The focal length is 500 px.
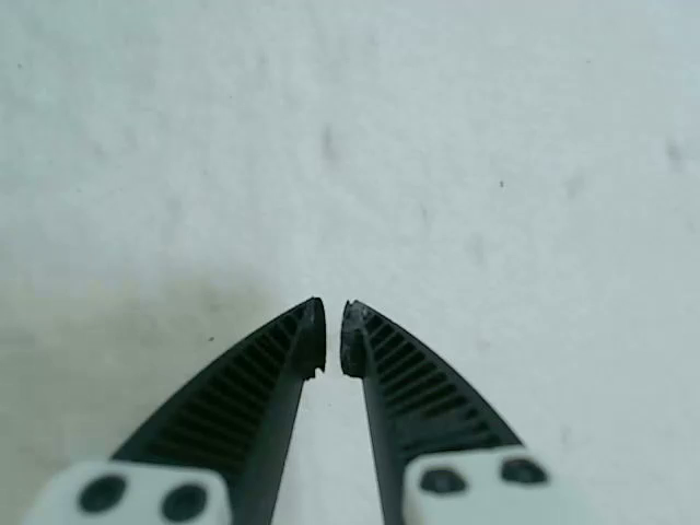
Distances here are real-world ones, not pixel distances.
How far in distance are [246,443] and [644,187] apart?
0.19 meters

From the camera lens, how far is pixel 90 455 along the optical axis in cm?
12.8

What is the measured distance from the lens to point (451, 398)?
0.304ft

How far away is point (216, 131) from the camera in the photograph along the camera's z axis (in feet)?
0.49

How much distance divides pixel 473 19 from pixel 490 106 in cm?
3.5

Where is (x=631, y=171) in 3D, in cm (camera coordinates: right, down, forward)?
(11.8, -3.4, 20.4)

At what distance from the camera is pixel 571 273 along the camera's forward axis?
187 mm

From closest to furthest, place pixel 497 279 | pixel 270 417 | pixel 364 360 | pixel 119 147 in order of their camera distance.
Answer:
pixel 270 417 < pixel 364 360 < pixel 119 147 < pixel 497 279

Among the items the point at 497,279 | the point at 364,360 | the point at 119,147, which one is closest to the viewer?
the point at 364,360

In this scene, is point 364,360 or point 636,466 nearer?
point 364,360

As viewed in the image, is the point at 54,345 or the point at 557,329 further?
the point at 557,329

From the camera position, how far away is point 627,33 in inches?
8.49

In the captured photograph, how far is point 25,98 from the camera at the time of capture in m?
0.14

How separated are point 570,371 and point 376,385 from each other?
0.11m

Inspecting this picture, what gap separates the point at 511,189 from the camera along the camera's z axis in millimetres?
183

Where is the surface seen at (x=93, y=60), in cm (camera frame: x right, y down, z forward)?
(-7.1, -5.5, 14.2)

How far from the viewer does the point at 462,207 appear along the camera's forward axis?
0.576ft

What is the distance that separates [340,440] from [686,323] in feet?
0.50

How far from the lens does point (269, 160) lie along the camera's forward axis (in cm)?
15.5

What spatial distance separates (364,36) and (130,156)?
0.09 metres

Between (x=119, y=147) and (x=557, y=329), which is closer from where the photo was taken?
(x=119, y=147)

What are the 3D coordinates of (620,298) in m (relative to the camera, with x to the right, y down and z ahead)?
(0.107, 0.017, 0.193)
